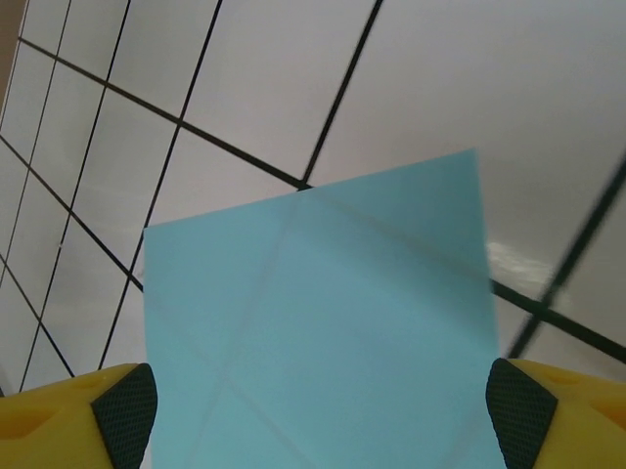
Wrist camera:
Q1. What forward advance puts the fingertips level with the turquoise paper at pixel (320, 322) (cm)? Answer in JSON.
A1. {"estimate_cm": 5.8}

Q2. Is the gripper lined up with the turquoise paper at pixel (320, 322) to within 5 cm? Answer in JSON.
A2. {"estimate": true}

